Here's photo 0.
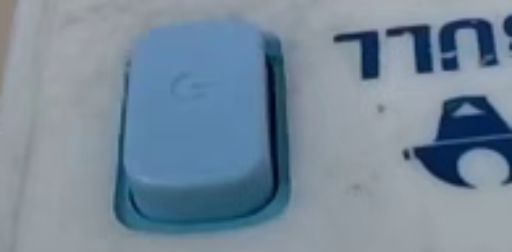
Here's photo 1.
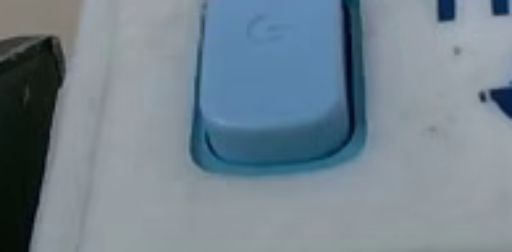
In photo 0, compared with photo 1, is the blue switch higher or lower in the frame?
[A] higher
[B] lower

[B]

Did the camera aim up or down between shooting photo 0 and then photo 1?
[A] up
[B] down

[B]

